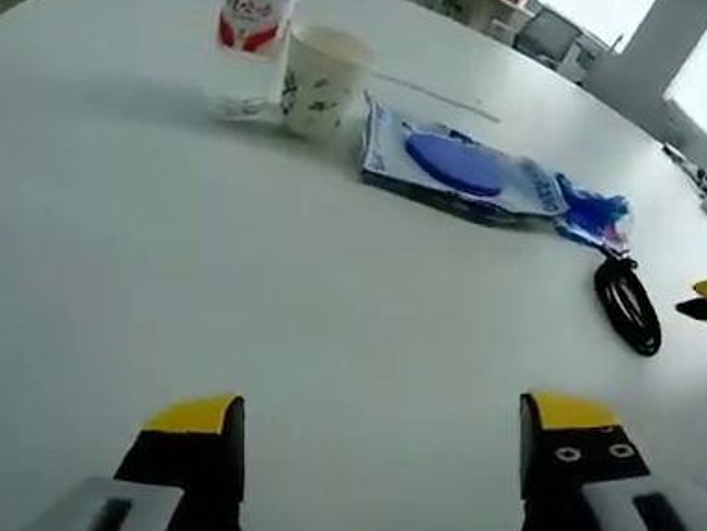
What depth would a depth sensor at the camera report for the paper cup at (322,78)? Maybe 262 millimetres.
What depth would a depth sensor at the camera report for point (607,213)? Maybe 396 millimetres.
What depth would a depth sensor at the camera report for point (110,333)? Maybe 165 millimetres.
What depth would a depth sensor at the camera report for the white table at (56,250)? Maybe 175 millimetres.
